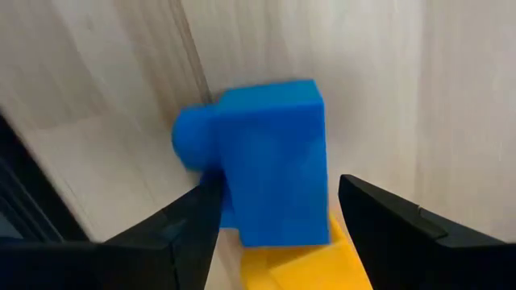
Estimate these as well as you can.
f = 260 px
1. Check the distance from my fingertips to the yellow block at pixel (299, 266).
around 1.6 inches
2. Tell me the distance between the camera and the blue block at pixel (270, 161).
around 3.6 inches
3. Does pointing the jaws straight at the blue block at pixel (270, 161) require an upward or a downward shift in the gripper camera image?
up
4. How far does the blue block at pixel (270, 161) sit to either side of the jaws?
left by 0.2 inches
